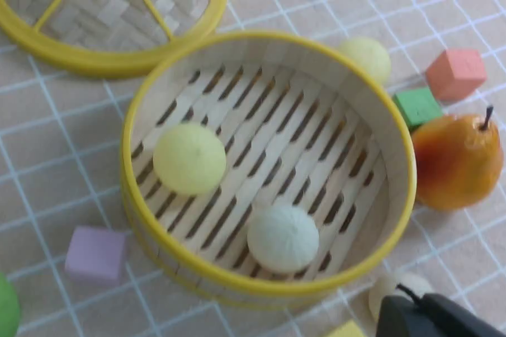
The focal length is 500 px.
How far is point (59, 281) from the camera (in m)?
0.372
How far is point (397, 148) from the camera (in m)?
0.394
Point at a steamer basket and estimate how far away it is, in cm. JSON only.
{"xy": [304, 119], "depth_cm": 42.9}
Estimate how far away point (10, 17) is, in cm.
42.6
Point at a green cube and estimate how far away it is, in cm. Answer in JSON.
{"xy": [416, 102], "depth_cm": 44.7}
